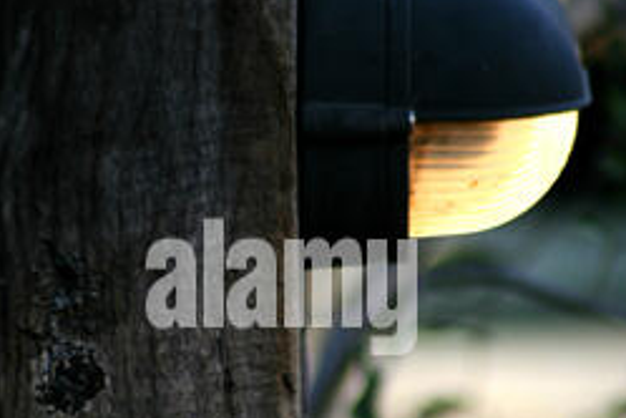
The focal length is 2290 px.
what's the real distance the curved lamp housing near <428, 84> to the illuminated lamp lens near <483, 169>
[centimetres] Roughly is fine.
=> Approximately 8 cm
